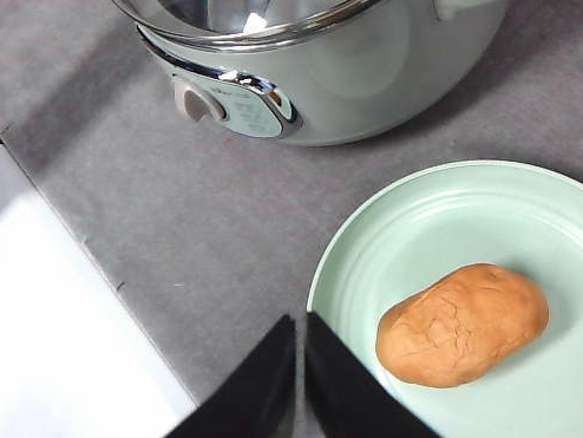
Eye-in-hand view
(1) Hey, which is nearer the camera, the plate at <571, 229> or the potato at <464, 325>?
Solution: the potato
